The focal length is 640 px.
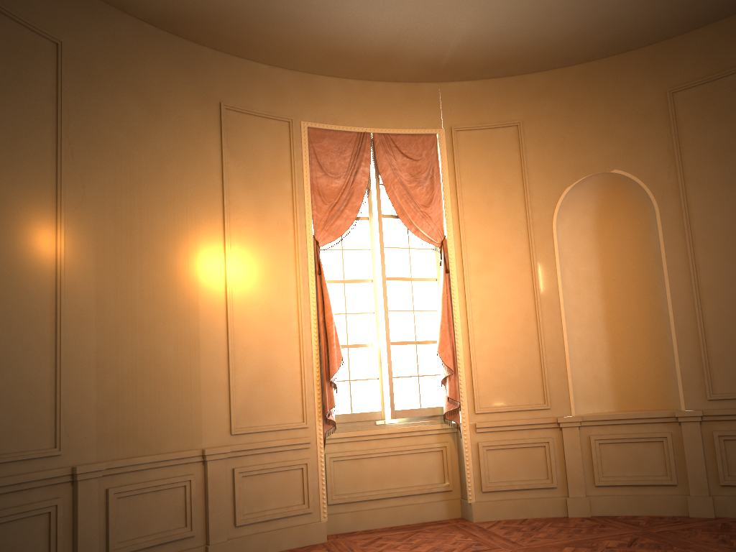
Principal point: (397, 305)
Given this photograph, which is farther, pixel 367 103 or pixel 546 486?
pixel 367 103

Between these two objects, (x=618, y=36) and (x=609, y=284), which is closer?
(x=618, y=36)

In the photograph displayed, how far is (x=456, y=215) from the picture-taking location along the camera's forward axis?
6.21m

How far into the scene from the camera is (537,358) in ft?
19.7

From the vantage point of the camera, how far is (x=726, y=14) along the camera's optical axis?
5537 mm

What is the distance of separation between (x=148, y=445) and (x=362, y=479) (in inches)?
80.0

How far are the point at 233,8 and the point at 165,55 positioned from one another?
70cm

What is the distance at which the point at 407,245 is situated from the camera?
20.6ft

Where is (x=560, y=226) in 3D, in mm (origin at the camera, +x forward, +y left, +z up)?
(6257, -1598, 772)

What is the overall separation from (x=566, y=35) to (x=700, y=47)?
1209mm

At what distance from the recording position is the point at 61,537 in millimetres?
3949

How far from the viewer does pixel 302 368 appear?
5550 mm

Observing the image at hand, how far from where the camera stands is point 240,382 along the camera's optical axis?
523 cm

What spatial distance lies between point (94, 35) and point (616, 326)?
16.9 feet

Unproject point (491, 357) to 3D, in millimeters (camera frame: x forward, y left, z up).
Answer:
(6024, -887, -493)

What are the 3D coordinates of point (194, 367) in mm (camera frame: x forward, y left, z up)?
(4970, 1583, -485)

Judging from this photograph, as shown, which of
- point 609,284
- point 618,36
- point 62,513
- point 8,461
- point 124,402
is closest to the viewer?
point 8,461

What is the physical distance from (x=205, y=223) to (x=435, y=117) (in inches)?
100

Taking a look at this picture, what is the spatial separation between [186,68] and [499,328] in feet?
11.8

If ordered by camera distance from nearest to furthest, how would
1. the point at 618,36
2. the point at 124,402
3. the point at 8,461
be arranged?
the point at 8,461
the point at 124,402
the point at 618,36

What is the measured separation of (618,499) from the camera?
5657 millimetres

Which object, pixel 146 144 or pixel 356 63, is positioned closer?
pixel 146 144

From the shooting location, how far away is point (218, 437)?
5031 millimetres
